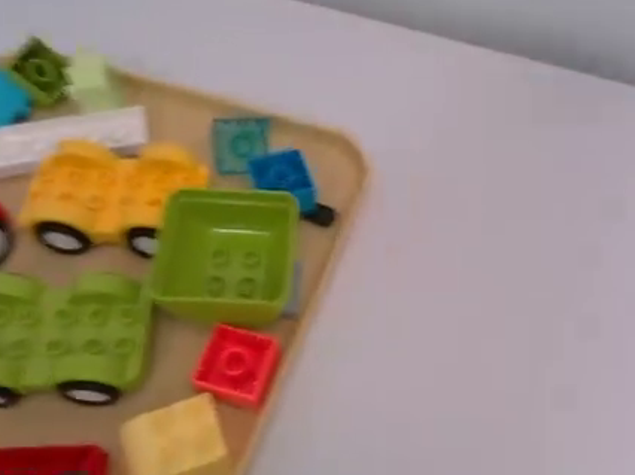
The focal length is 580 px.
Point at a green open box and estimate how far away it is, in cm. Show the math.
Position in the image: (230, 253)
Edges: (218, 322), (231, 190)
Size in the image = √((231 − 218)² + (322 − 190)²) = 133 px
True size ≈ 6.8 cm
Depth = focal length × true size ÷ size in the image = 580 × 6.8 ÷ 133 = 29.7 cm
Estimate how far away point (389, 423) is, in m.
0.290
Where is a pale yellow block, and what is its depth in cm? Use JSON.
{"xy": [172, 442], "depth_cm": 25.5}
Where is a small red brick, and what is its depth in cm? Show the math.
Position in the image: (239, 364)
Edges: (223, 399), (251, 331)
Size in the image = √((251 − 223)² + (399 − 331)²) = 74 px
True size ≈ 3.4 cm
Depth = focal length × true size ÷ size in the image = 580 × 3.4 ÷ 74 = 26.6 cm
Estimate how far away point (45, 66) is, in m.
0.362
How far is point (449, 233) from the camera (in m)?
0.345
